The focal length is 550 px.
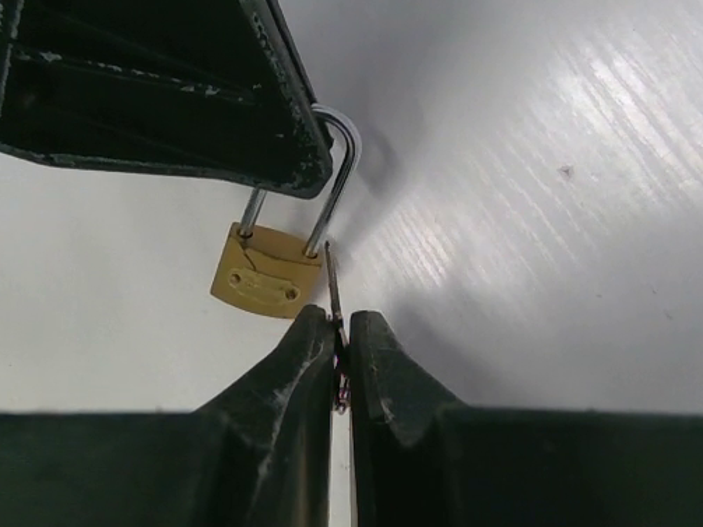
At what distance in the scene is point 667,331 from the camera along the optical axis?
136 mm

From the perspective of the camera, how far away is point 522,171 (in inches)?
5.99

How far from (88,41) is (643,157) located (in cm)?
13.0

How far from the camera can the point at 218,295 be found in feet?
0.581

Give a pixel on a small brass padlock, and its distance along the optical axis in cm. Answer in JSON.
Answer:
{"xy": [266, 269], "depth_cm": 17.1}

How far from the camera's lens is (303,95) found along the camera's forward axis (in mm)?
132

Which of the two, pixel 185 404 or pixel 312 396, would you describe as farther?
pixel 185 404

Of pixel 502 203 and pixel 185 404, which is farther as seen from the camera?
pixel 185 404

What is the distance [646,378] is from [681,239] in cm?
3.6

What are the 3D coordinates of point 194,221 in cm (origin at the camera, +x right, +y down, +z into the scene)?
(-6.1, -1.6, 21.3)

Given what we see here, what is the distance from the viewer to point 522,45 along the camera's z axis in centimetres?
15.1

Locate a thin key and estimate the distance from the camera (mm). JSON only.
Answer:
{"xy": [331, 284], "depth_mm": 177}

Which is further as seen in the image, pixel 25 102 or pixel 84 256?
pixel 84 256

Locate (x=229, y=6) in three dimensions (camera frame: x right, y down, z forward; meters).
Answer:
(-0.024, -0.051, 0.107)

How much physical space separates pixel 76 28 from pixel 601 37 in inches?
4.91

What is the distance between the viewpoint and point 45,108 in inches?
4.31

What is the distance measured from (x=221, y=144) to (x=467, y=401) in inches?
3.95

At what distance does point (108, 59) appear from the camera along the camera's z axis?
10.8 cm

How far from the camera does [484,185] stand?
158 mm
